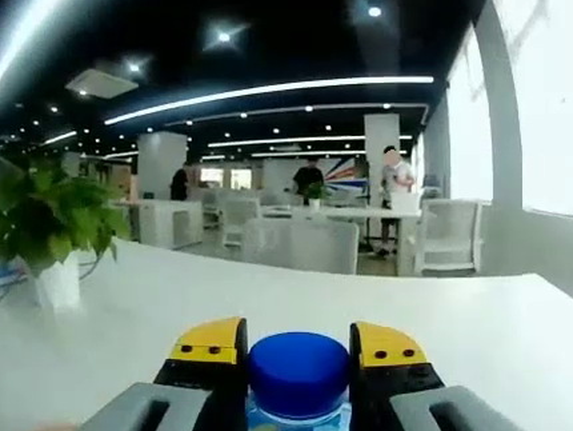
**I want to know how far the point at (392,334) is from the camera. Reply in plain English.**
0.3 ft.

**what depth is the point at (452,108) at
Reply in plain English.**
Looks like 10.6 ft.

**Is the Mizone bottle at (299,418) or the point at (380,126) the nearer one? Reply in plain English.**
The Mizone bottle at (299,418).

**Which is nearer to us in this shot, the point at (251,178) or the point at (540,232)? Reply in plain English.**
It's the point at (540,232).

